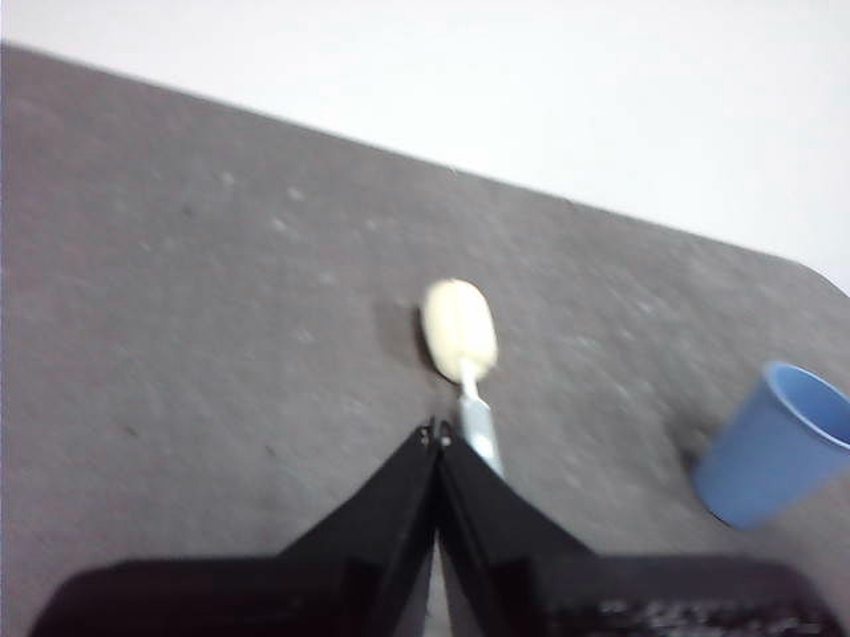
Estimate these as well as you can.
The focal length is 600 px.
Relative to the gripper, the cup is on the right.
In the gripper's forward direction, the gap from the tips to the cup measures 9 in.
